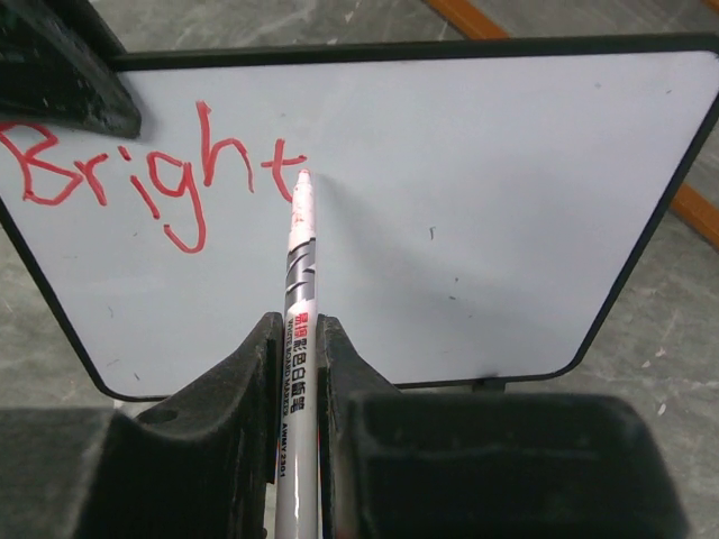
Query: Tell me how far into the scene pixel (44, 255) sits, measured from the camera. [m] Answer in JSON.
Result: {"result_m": 0.213}
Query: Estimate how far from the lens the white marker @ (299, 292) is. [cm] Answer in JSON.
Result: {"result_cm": 15.0}
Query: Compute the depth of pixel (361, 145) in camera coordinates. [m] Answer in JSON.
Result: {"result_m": 0.193}
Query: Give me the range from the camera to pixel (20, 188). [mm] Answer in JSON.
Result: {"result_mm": 188}
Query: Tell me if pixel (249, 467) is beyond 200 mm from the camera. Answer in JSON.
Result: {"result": false}
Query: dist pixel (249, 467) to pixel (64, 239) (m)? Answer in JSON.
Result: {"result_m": 0.175}
